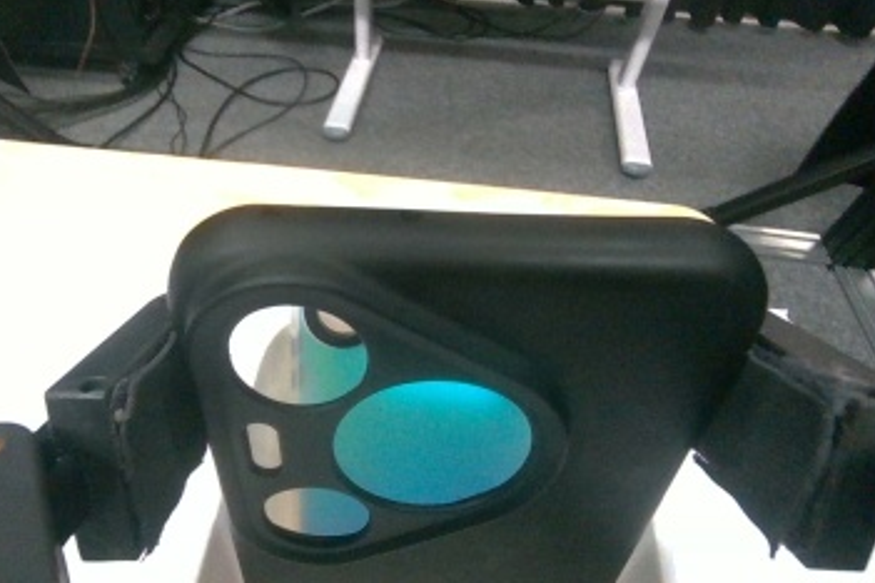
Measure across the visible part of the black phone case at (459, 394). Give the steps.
Real size ≈ 7.5 cm
Endpoints: (200, 394), (721, 394)
Apparent size = 721 − 200 = 521 px
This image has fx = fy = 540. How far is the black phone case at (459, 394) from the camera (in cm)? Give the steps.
Depth = focal length × real size / apparent size = 540 × 7.5 / 521 = 7.8 cm
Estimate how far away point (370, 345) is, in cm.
7.2
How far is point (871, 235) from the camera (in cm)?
113.4
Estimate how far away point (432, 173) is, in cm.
131.5
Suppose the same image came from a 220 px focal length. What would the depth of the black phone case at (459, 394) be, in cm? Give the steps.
Depth = focal length × real size / apparent size = 220 × 7.5 / 521 = 3.2 cm
